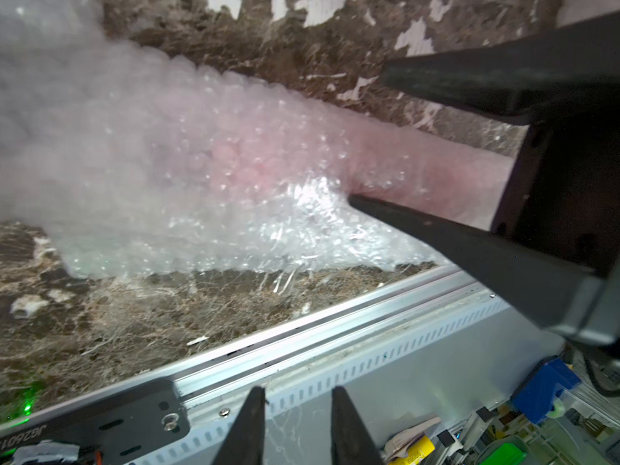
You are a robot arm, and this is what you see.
1. how far is the bubble wrap near x=170, y=166 away from the gripper tips
In cm, please. No need to be exact.
9
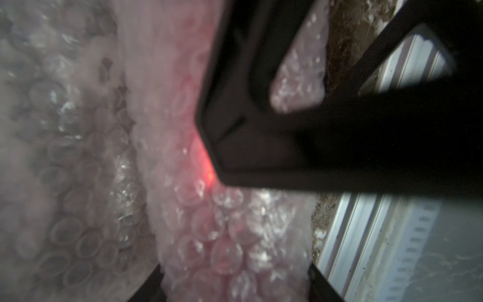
2. how far is the bubble wrap near x=78, y=244 away from the gripper tips
In cm, please. No need to be exact.
9
